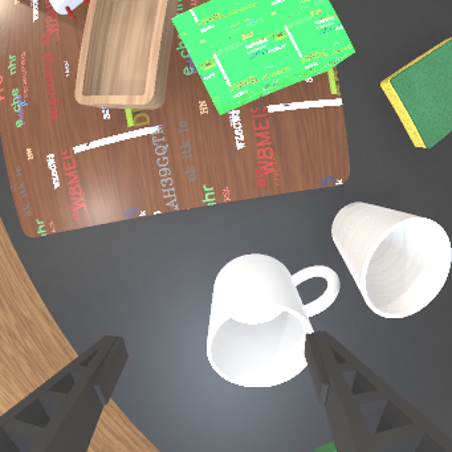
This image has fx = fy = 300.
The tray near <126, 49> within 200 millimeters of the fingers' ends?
No
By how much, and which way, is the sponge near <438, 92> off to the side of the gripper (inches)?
7.7 inches to the right
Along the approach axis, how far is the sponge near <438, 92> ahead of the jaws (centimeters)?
16.9 centimeters
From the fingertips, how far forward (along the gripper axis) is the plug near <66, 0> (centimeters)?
16.9 centimeters
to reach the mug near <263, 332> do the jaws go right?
Yes
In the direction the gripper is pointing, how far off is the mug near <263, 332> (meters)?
0.177 meters
